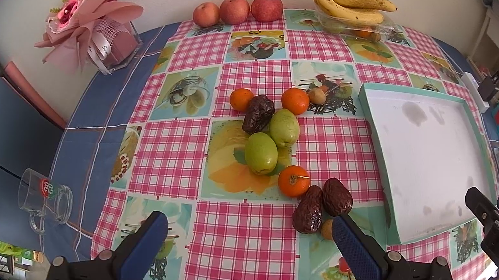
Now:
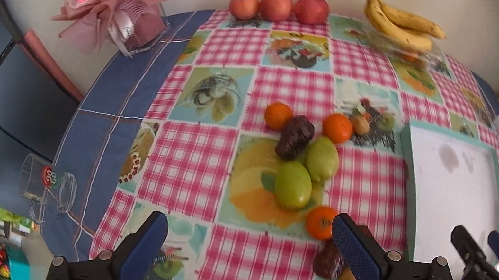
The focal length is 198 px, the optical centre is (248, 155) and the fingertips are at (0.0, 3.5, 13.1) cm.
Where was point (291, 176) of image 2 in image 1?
[256, 143]
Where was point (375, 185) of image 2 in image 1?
[340, 145]
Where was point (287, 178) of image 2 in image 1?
[253, 146]
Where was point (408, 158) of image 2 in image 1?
[369, 118]
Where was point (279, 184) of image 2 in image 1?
[247, 153]
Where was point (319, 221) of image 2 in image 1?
[289, 178]
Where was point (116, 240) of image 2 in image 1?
[113, 234]
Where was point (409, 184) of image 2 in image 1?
[374, 140]
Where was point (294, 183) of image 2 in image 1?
[260, 149]
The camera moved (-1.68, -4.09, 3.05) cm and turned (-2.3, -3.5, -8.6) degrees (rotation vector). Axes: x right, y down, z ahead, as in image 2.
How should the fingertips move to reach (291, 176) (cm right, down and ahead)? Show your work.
In image 1: (256, 143)
Lens distortion: small
With the camera's turn undone = (256, 143) rotated by (2.3, 3.5, 8.6) degrees = (270, 137)
Parallax in y = 137 - 176 = -39 px
Pixels from centre = 137 - 155 = -18 px
Depth = (focal length * move down - pixels from centre * move ahead) / parallax = (198 * (-4.09) - (-18) * 3.05) / (-39) = (-809.82 - (-54.9)) / (-39) = -754.92 / (-39) = 19.4 cm
Right of the camera = (x - centre x) * depth / focal length = (291 - 248) * 19.4 / 198 = 4.2 cm
Down from the camera = (y - centre y) * depth / focal length = (176 - 155) * 19.4 / 198 = 2.1 cm
Offset = (right, down, depth) - fingertips = (4.2, 2.1, 19.4) - (0.0, 3.5, 13.1) = (4.2, -1.4, 6.3) cm
Is that point where the fingertips would close? no
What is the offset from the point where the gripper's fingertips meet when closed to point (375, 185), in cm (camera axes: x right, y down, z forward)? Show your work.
In image 1: (340, 145)
Lens distortion: too large to triangulate
Depth ≈ 20.6 cm
Right of the camera ≈ 15.7 cm
Down from the camera ≈ 3.7 cm
Offset = (right, down, depth) - fingertips = (15.7, 3.7, 20.6) - (0.0, 3.5, 13.1) = (15.7, 0.2, 7.5) cm
Is that point where the fingertips would close? no
